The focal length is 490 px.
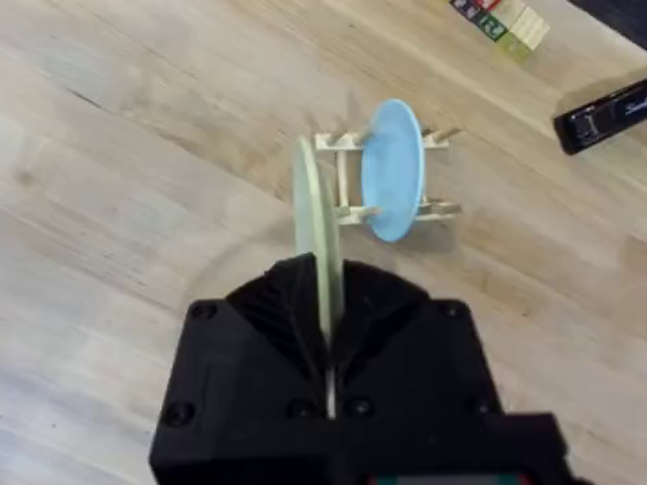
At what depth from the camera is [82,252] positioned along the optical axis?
1.400 feet

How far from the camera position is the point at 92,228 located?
428 millimetres

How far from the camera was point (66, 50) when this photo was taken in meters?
0.421

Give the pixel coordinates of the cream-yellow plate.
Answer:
[318, 222]

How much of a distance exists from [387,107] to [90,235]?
10.83 inches

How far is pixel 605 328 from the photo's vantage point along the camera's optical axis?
1.671 ft

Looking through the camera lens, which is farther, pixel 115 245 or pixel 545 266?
pixel 545 266

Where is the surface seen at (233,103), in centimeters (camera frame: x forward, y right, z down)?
(44.5, -8.1, -12.6)

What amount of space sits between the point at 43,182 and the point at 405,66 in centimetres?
34.2

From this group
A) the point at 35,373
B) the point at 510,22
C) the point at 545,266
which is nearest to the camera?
the point at 35,373

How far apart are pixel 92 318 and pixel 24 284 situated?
6.2cm

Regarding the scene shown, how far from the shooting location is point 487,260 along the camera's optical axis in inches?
19.17

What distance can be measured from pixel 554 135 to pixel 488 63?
9.9cm

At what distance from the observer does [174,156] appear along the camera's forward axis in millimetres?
437

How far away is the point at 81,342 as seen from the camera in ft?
1.404

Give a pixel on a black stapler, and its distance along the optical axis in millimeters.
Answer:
(635, 100), 440 millimeters

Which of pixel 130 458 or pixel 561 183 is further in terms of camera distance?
pixel 561 183

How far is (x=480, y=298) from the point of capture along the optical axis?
0.486 m

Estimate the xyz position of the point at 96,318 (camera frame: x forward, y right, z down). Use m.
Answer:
(0.430, -0.197, 0.066)
